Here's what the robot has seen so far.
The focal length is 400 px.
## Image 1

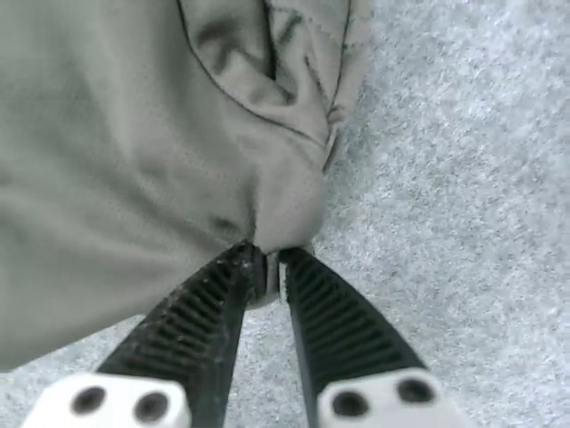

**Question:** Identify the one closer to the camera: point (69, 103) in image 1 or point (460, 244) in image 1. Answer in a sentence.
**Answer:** Of point (460, 244) in image 1 and point (69, 103) in image 1, the one nearer the lens is point (69, 103) in image 1.

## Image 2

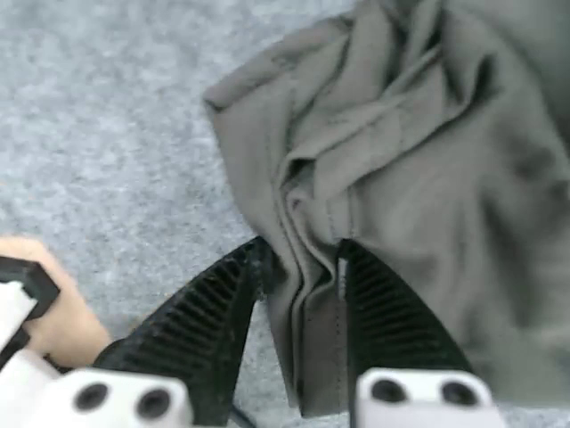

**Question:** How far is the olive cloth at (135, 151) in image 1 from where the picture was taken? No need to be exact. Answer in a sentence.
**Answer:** The olive cloth at (135, 151) in image 1 is at a depth of 15 centimetres.

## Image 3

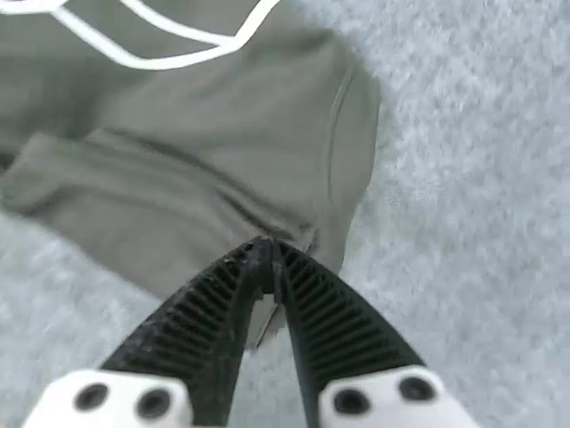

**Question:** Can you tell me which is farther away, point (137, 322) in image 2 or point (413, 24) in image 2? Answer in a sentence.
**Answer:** Between point (137, 322) in image 2 and point (413, 24) in image 2, the one lying at greater depth is point (137, 322) in image 2.

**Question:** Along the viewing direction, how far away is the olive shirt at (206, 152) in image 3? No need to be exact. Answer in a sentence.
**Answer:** The distance from the camera to the olive shirt at (206, 152) in image 3 is 19 centimetres.

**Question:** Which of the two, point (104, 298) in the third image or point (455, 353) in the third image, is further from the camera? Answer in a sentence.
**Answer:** Ranking point (104, 298) in the third image and point (455, 353) in the third image by depth, the farther comes out as point (455, 353) in the third image.

